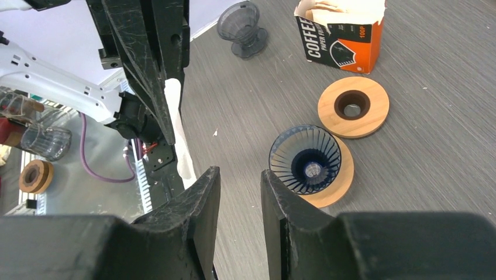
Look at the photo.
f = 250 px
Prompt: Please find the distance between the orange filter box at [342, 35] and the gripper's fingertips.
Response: 37.6 cm

